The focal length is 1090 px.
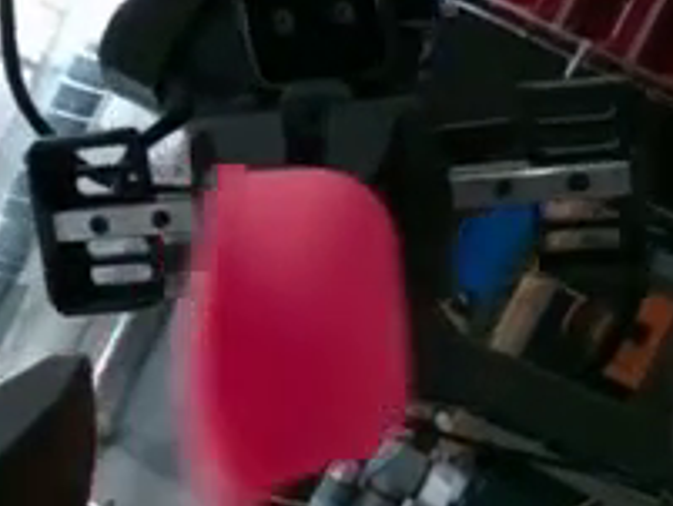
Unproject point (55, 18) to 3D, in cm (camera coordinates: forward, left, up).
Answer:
(398.4, 105.8, 88.0)

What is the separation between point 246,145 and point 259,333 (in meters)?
0.133

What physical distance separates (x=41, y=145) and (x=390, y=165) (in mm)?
113

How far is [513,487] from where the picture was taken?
2.685 m

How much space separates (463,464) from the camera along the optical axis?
270.7cm

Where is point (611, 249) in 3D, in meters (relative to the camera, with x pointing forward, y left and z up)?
(0.318, -0.079, 0.001)

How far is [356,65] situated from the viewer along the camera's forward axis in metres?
0.330

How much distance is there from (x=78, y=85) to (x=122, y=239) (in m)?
3.949

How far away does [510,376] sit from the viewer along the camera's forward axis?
2.164 ft

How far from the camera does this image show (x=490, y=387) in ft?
2.163

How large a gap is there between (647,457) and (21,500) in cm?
59.9

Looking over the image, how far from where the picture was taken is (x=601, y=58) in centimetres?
439.1

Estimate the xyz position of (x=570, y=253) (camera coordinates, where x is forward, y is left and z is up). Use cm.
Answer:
(31.9, -6.7, 0.0)

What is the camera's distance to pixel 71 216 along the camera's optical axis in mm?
326

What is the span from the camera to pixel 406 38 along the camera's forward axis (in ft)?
1.077

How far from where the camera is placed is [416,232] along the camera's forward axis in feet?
0.983

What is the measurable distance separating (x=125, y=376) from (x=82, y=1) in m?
2.016
